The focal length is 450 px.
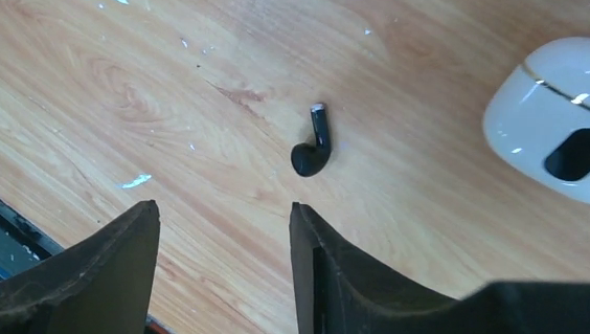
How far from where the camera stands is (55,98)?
25.0 centimetres

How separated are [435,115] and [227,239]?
133 mm

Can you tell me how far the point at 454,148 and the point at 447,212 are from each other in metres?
0.030

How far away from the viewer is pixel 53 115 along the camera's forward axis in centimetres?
25.7

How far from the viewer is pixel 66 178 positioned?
282mm

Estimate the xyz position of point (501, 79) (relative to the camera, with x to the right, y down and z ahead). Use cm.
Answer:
(7.1, -3.1, 16.4)

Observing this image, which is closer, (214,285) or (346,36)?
(346,36)

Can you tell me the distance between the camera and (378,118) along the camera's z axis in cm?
18.7

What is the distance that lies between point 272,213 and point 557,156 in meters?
0.127

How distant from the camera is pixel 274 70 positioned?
0.630 feet

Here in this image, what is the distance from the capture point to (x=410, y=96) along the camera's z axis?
0.583ft

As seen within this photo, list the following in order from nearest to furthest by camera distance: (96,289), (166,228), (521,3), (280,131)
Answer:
(96,289) < (521,3) < (280,131) < (166,228)

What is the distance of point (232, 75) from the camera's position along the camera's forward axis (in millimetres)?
200

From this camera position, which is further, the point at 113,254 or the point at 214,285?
the point at 214,285

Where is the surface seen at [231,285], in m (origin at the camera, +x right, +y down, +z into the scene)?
(-0.039, 0.072, 0.271)

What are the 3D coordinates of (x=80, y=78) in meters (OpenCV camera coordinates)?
(-0.119, -0.049, 0.234)

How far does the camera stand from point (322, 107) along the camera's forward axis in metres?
0.190

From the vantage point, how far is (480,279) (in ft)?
0.680

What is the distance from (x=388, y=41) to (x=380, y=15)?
0.033 ft

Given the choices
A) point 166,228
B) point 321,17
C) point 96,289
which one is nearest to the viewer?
point 96,289

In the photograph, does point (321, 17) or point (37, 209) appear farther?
point (37, 209)

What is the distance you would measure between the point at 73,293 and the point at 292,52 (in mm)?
138

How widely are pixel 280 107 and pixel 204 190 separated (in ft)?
0.233
